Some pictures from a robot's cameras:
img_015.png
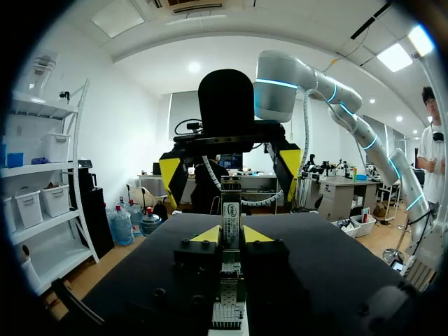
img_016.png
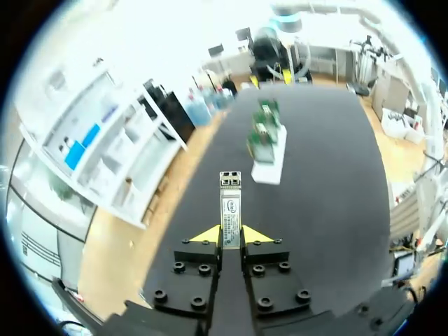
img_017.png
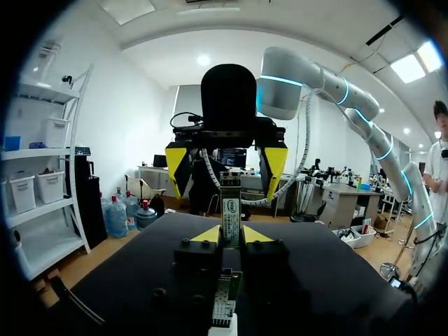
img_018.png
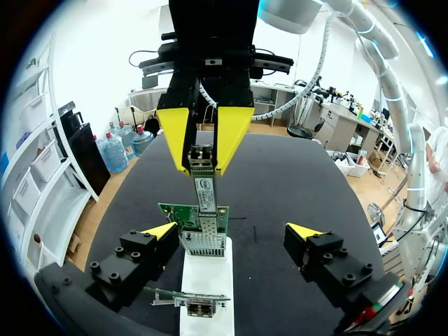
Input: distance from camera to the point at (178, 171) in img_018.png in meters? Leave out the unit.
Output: 0.37
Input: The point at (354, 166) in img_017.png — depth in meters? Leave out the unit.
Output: 2.35
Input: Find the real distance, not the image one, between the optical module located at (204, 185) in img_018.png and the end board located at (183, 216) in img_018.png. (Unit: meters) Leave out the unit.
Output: 0.05
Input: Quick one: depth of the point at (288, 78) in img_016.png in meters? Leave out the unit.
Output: 0.36
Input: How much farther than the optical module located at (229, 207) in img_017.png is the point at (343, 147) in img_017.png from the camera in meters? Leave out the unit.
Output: 2.50
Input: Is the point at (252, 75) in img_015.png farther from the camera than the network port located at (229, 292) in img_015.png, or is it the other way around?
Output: point at (252, 75) in img_015.png
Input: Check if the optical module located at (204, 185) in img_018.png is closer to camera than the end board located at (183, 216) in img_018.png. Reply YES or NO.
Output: YES
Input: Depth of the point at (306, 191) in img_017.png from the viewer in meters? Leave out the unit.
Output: 2.21
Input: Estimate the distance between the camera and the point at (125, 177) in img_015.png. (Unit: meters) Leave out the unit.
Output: 2.02
